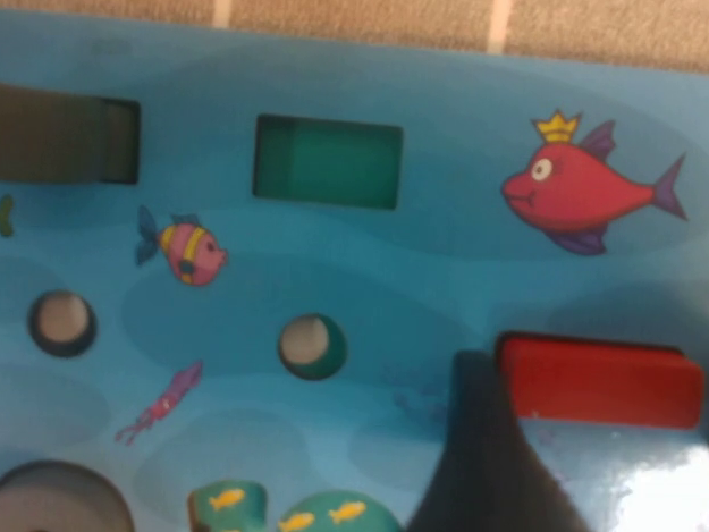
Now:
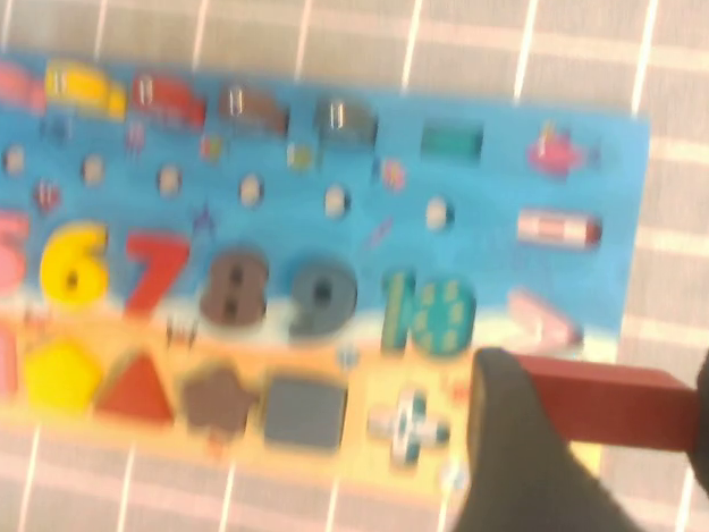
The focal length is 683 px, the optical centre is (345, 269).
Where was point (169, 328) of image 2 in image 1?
out of view
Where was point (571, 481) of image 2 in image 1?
on the gripper
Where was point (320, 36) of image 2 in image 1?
out of view
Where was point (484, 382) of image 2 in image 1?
on the gripper
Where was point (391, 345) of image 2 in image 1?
out of view
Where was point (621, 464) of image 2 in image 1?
out of view
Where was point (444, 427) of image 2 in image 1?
out of view
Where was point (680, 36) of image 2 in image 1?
out of view
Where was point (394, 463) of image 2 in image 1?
out of view
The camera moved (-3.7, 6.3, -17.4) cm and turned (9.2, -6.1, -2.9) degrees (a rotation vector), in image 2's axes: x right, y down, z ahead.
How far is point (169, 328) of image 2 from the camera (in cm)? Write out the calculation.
Match in image 1: out of view, so can't triangulate
Depth by eye ≈ 32.2 cm
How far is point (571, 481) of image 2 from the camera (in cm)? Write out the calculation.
Match in image 1: it moves with the camera, so can't triangulate
Depth by eye ≈ 7.4 cm
